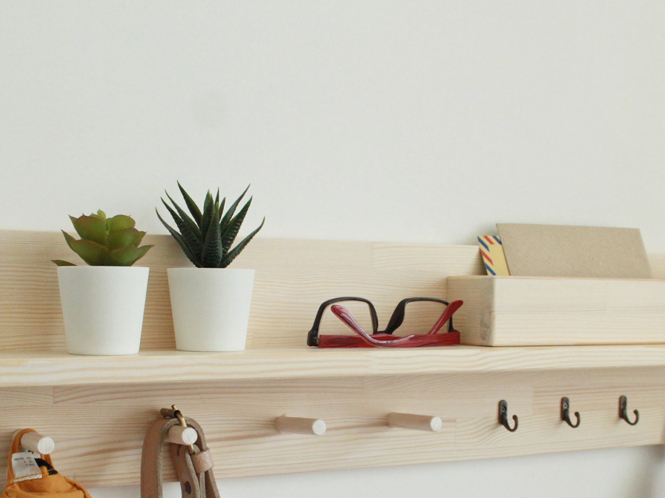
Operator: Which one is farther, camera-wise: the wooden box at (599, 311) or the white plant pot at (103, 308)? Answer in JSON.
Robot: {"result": "wooden box"}
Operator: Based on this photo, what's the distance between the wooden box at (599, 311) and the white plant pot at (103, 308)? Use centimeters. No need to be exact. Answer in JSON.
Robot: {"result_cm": 45}
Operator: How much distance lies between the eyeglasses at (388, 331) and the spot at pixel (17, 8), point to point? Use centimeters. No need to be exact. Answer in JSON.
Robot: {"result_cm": 39}
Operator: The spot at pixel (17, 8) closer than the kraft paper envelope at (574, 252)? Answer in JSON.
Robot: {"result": true}
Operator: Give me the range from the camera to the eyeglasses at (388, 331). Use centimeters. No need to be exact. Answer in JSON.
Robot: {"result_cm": 96}
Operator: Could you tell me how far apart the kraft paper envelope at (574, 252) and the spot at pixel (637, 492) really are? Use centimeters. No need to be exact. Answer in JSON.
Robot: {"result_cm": 27}
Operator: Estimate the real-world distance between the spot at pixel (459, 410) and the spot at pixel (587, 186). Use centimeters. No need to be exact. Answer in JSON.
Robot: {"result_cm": 27}
